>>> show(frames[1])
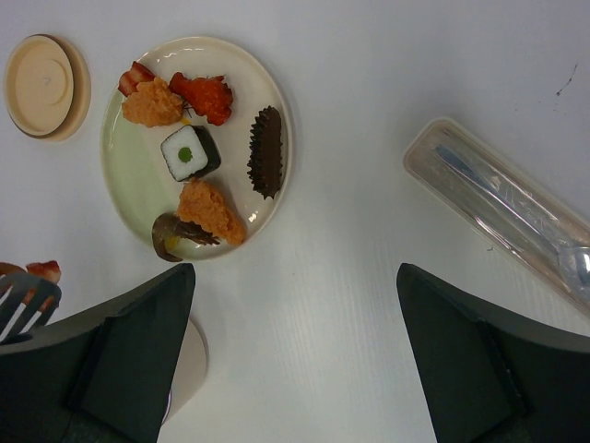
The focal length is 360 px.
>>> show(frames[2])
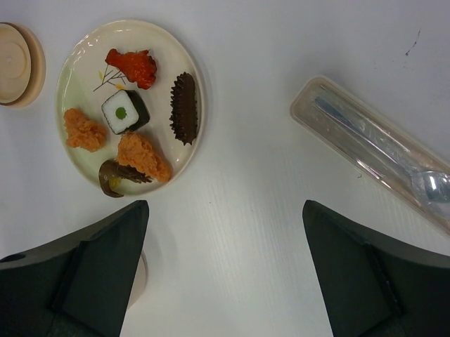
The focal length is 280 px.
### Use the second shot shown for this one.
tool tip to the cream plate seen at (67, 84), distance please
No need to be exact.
13 in

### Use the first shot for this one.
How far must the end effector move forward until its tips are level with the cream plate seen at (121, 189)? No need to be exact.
8 in

